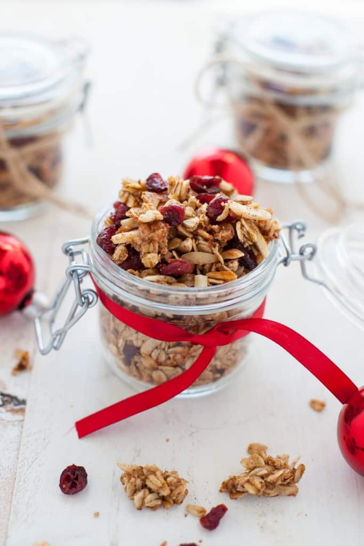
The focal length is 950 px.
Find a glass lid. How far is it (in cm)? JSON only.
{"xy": [296, 40], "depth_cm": 59.5}
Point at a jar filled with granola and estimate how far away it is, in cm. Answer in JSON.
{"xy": [180, 273], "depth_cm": 41.5}
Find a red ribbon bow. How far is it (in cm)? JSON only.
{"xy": [206, 357], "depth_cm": 42.6}
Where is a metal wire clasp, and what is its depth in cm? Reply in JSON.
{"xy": [61, 295], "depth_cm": 46.9}
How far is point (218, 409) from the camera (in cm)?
45.6
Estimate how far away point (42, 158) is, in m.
0.559
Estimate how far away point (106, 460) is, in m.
0.429
